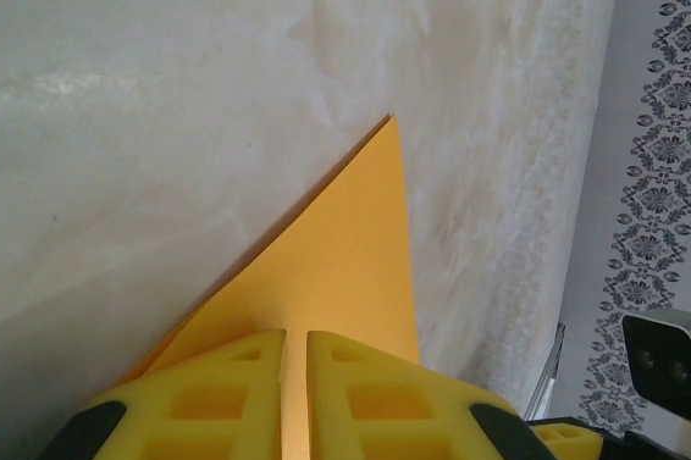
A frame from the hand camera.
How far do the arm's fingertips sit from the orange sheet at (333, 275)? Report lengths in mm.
27 millimeters.

